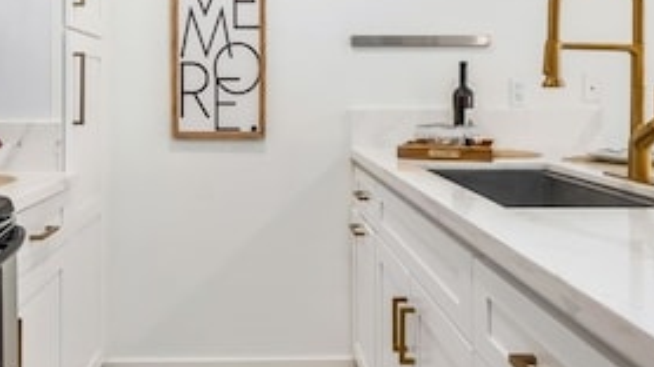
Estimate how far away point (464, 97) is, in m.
2.920
